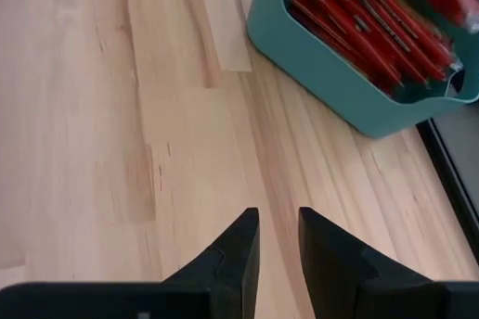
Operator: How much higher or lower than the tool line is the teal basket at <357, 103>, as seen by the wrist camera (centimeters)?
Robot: up 0.2
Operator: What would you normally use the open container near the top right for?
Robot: It is normally used for holding and storing small items.
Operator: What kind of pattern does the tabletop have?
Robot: It has a wood grain pattern with strips of lighter and darker tones.
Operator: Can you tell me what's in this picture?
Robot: A black two-fingered gripper is over a light wooden surface, with a teal container of shiny red items at the upper right and part of a grey, black-edged object beside it.
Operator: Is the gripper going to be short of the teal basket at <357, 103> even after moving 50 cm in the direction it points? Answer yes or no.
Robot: no
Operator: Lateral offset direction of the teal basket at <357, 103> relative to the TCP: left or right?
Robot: right
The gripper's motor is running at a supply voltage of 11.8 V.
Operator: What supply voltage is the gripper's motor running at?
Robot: The gripper's motor is running at 11.8 V.
